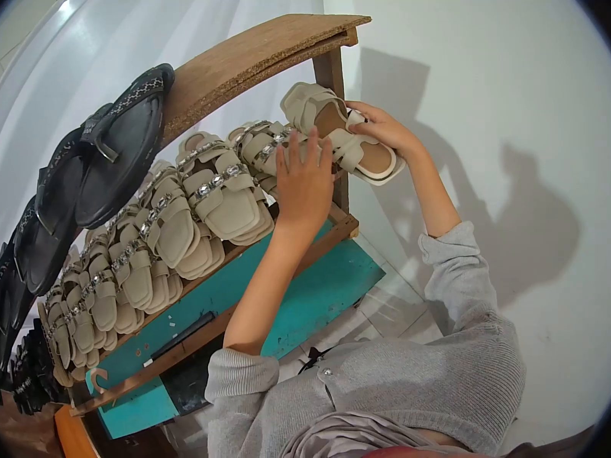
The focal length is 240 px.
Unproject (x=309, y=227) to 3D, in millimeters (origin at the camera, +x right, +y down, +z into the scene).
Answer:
(5, -2, 293)

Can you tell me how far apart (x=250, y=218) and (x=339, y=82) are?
0.287 meters

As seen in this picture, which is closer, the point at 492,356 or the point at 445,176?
the point at 492,356

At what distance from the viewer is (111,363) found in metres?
0.680

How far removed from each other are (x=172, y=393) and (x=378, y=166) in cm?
100.4

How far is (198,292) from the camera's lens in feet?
2.571

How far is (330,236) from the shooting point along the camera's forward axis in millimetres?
607

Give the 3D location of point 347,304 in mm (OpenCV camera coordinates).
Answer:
(134, 241, 716)

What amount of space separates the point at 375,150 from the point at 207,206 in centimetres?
26.7

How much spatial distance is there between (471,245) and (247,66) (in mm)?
379

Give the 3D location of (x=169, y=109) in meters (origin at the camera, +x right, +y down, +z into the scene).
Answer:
(-0.142, -0.127, 0.195)

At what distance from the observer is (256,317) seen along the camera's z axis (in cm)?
29.5

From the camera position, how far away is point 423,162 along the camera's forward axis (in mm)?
316

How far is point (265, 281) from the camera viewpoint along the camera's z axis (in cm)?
29.4

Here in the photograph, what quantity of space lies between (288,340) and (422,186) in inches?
23.64

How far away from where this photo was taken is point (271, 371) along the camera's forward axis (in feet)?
0.902

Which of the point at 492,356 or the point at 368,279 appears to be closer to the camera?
the point at 492,356

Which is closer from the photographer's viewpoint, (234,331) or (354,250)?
(234,331)

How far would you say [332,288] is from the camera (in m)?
0.747

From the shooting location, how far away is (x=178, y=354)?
0.515m

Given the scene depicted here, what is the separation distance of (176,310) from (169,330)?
9.5 centimetres

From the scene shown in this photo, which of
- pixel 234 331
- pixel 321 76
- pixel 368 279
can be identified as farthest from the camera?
pixel 368 279

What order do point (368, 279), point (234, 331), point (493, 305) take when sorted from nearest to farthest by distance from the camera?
point (493, 305)
point (234, 331)
point (368, 279)
